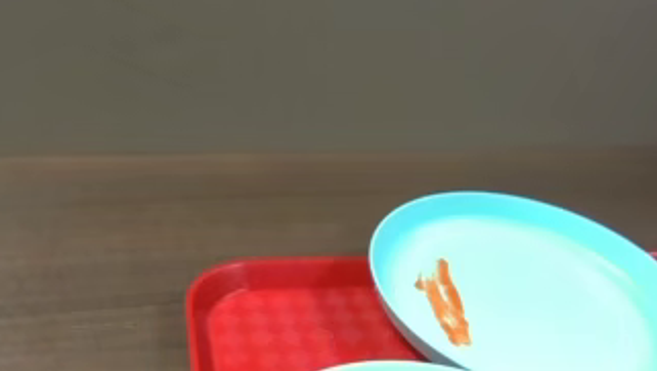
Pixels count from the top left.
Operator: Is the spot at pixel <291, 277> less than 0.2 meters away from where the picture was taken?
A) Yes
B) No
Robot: B) No
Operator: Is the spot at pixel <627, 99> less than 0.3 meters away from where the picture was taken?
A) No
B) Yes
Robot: A) No
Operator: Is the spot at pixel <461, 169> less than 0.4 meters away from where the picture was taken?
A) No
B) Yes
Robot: A) No
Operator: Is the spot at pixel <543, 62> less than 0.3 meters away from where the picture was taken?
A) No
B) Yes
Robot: A) No
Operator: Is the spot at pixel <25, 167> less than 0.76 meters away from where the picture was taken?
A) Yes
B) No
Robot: A) Yes
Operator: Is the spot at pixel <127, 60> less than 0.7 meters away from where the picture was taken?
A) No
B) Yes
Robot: B) Yes
